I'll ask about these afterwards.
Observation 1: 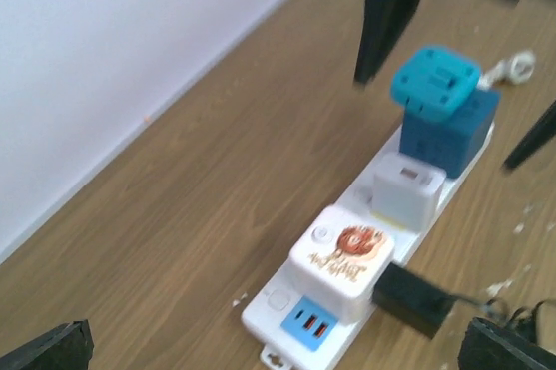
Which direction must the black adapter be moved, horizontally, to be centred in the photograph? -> left
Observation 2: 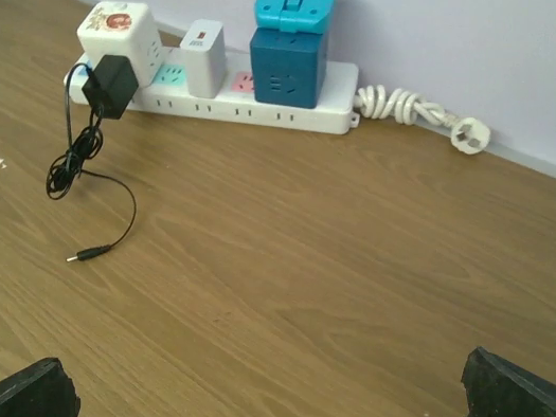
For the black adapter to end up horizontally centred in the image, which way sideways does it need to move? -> right
